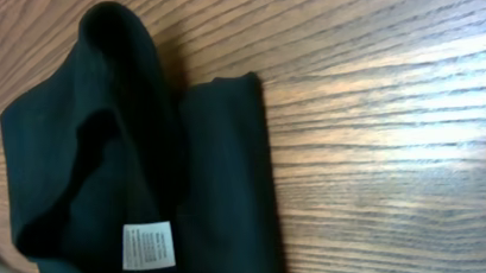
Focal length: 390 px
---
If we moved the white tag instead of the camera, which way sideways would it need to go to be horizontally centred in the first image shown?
Right.
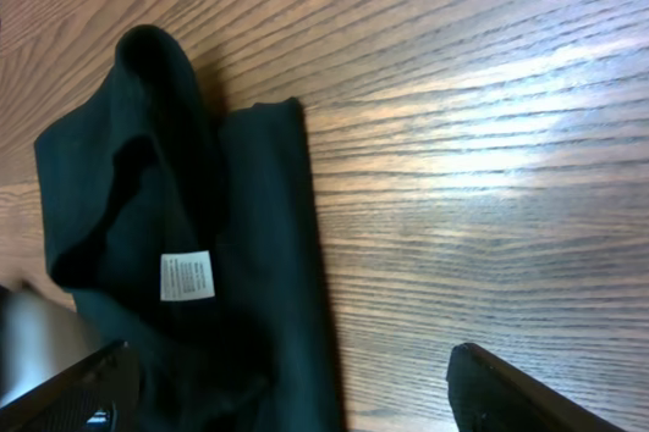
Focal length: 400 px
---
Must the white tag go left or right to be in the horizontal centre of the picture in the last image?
Right.
